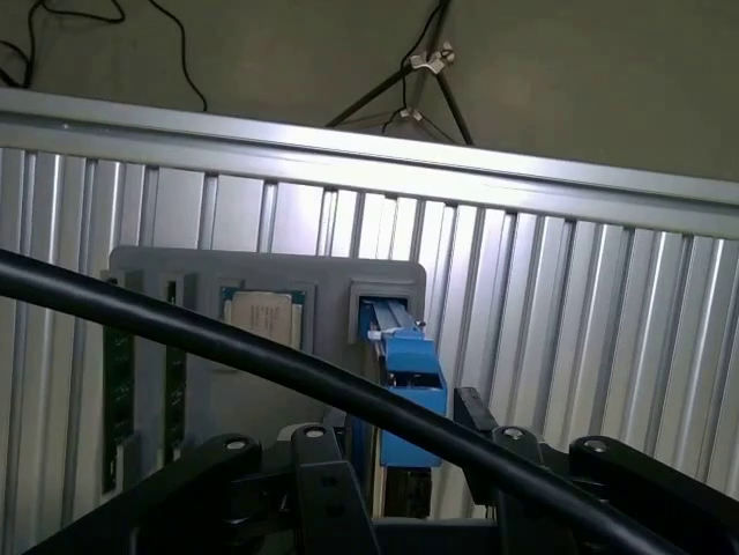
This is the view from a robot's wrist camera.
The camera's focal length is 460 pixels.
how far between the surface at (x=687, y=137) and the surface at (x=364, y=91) 85.7 cm
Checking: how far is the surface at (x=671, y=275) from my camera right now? 30.5 cm
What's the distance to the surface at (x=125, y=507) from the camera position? 7.7 cm
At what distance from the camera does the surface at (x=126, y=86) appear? 113.4 cm
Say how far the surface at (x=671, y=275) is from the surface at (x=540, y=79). 104.5 cm
